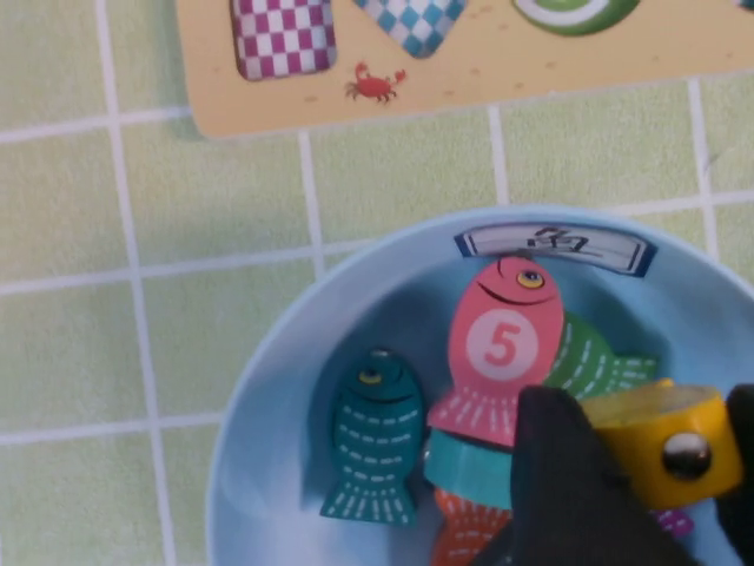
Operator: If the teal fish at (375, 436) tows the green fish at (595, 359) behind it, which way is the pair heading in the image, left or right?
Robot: left
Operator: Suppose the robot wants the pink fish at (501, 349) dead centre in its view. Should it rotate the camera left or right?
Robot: right
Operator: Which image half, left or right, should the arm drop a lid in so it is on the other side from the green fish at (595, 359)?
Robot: left
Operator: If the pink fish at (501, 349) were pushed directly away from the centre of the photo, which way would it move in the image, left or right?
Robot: right
